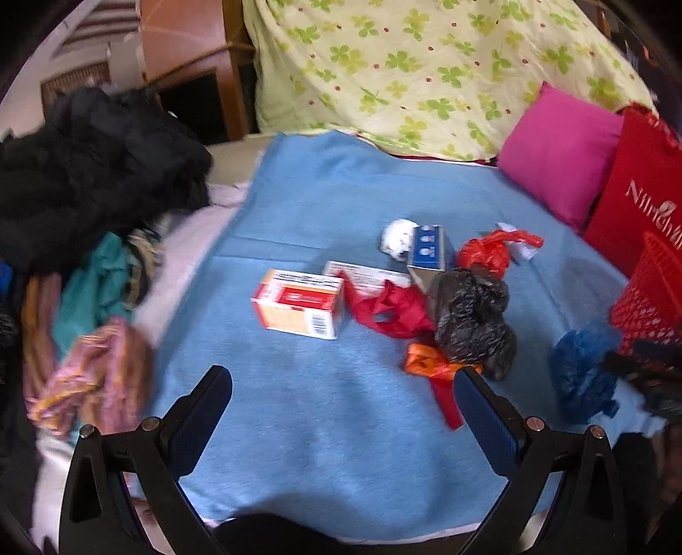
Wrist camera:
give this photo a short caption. small boxes and crumpled bags on a cloth
Estimate the distance between the camera and the white wad at x=396, y=240. Somewhere near 31.6 centimeters.
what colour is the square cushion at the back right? bright pink
How much more distant than the blue carton at x=428, y=252 is the point at x=383, y=250? by 5.5 centimeters
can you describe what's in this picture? a gripper reaches over a blue cloth scattered with small boxes and crumpled plastic bags, with piles of clothes on the left and a cushion and a red bag on the right.
Distance of the point at x=537, y=144 from the lens? Close to 44.3 centimeters.
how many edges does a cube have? twelve
The orange-and-white box at x=300, y=303 closer than 40 centimeters to the lens? Yes.
